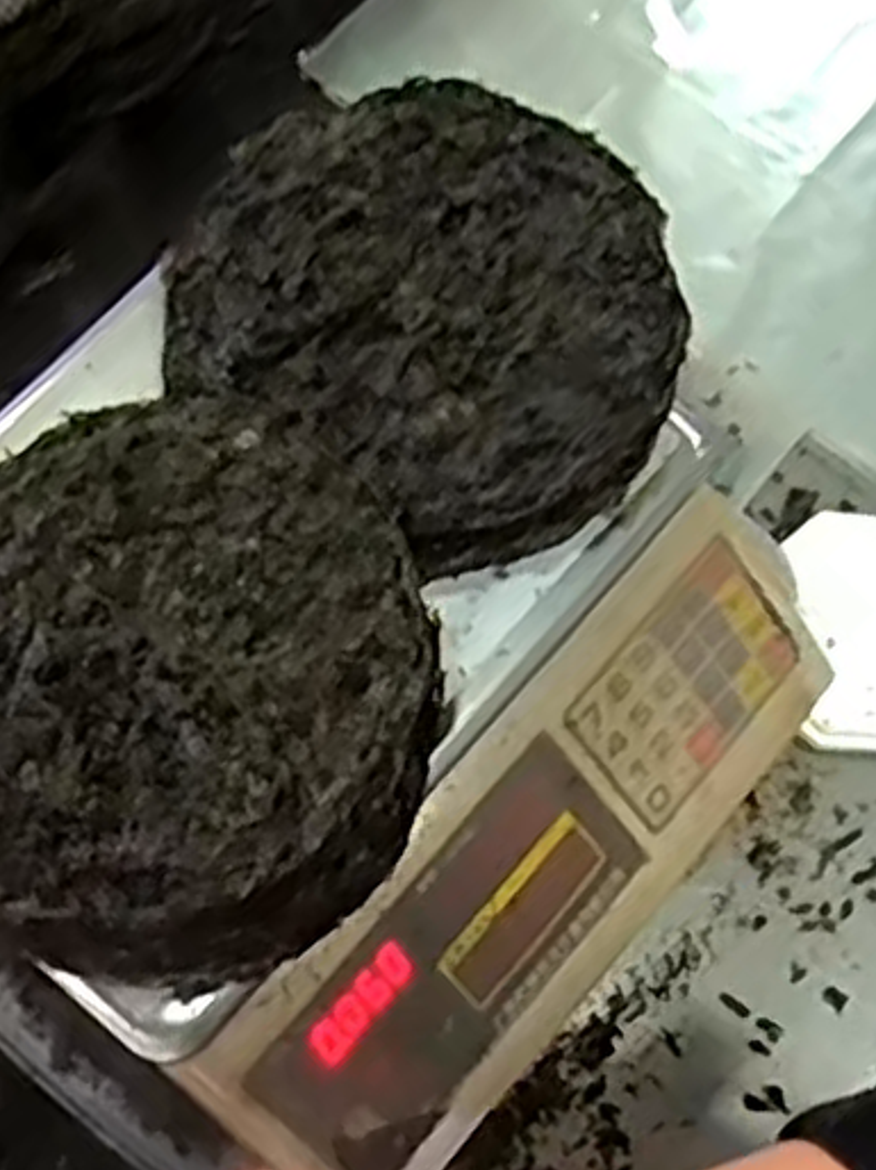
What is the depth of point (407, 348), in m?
0.524
